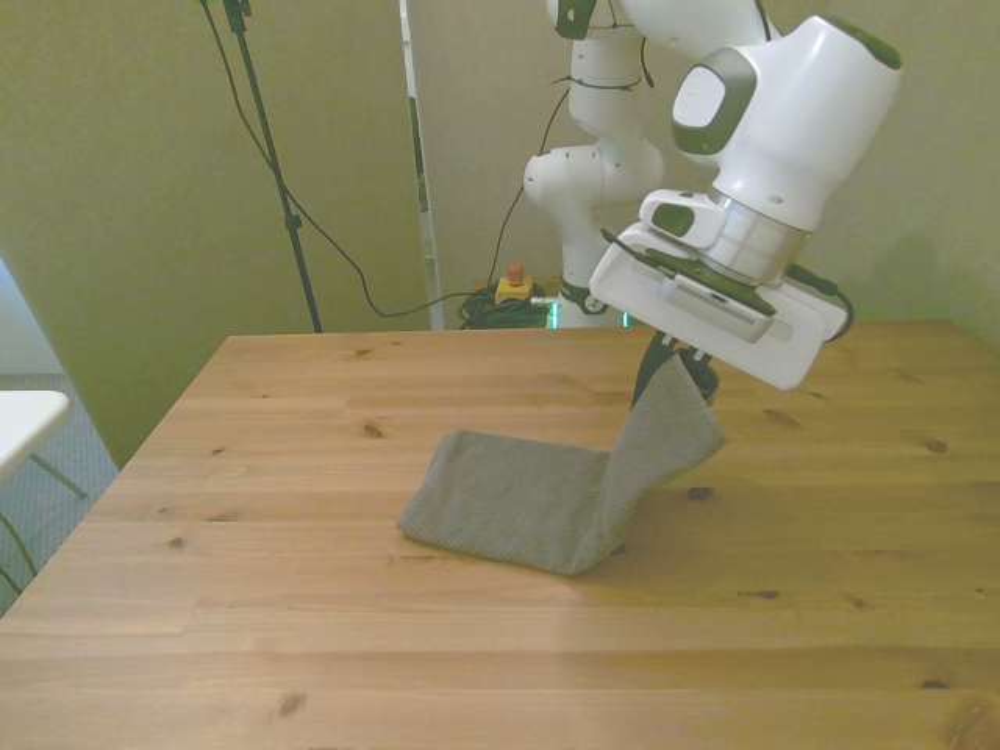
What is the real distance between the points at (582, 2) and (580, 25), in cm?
3.2
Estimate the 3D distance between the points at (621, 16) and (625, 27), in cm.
1.9
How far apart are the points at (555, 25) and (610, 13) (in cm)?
7.3
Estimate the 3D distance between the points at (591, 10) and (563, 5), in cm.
3.6
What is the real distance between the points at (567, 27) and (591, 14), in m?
0.03
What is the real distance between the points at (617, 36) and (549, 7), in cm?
9.9
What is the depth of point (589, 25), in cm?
79.5
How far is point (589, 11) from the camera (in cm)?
77.8
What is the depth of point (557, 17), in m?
0.80
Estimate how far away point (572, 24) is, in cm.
79.3
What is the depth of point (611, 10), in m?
0.78
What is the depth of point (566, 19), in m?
0.79
